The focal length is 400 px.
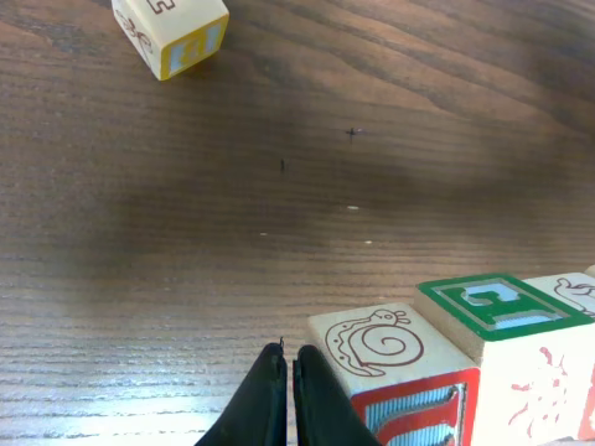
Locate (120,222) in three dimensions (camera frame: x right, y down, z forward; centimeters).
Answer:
(-6.8, 0.0, 15.4)

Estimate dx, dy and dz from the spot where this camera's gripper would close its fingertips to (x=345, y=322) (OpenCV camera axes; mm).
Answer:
(13, -10, 0)

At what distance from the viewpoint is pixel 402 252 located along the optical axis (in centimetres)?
19.5

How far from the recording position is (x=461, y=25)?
218mm

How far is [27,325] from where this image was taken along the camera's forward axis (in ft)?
0.46

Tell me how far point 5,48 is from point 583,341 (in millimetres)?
199

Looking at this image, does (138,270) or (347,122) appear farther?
(347,122)

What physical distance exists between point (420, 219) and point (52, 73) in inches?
6.70

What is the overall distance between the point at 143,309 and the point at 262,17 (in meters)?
0.14

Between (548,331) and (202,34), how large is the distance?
0.14m

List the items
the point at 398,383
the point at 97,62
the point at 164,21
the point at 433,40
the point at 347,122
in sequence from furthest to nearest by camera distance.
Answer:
the point at 433,40
the point at 347,122
the point at 97,62
the point at 164,21
the point at 398,383

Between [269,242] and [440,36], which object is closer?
[269,242]

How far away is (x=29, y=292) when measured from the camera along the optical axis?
0.14 m

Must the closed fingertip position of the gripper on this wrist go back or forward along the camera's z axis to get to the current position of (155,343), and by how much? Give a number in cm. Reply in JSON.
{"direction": "forward", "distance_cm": 6.0}

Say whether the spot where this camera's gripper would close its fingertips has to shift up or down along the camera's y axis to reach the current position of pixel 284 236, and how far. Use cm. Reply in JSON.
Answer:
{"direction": "up", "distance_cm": 2.8}

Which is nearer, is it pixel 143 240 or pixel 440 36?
pixel 143 240

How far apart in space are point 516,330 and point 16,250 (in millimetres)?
158

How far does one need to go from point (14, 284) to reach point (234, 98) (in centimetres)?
11.0

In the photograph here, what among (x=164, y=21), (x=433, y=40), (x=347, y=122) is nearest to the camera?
(x=164, y=21)

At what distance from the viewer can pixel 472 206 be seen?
21.1cm

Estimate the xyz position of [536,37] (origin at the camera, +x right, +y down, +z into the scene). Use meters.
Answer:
(0.140, -0.109, 0.236)

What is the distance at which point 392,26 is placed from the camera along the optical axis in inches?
7.99

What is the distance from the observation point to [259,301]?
17.0cm

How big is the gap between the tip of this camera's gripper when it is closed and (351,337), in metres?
0.02

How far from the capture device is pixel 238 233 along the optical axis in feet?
0.55

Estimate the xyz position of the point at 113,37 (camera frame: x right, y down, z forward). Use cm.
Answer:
(-7.3, -7.4, 15.8)

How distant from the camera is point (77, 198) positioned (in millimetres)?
149
